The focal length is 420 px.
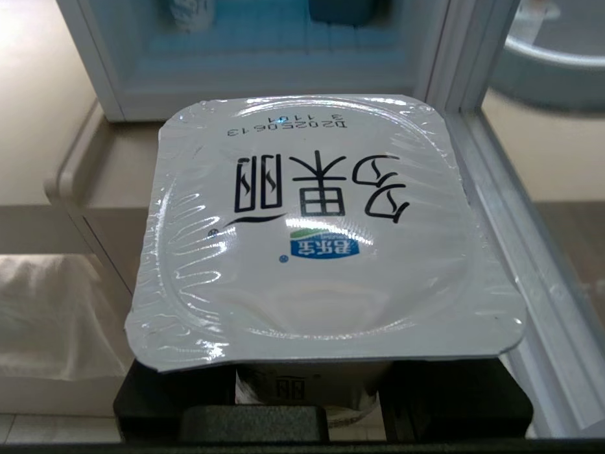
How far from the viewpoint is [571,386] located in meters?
0.236

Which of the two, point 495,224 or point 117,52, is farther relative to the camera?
point 117,52

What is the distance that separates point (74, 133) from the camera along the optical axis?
442mm

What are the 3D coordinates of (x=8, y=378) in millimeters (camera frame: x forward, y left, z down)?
(840, 625, 323)

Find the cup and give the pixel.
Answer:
(324, 232)

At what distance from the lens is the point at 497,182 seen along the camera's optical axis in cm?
33.1

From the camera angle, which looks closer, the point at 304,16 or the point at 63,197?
the point at 63,197

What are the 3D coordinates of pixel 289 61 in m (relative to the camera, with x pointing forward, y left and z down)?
(0.474, 0.015, -0.185)

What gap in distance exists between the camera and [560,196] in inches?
16.53

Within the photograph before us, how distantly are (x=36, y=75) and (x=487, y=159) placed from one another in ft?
1.937

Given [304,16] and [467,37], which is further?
[304,16]

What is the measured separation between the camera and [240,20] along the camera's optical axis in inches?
21.22

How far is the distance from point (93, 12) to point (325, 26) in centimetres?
26.6

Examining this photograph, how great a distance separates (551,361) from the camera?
0.244 metres

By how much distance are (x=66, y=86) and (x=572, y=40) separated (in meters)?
0.663

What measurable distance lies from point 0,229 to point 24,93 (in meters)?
0.210

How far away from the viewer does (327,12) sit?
510mm

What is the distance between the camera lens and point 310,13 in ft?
1.710
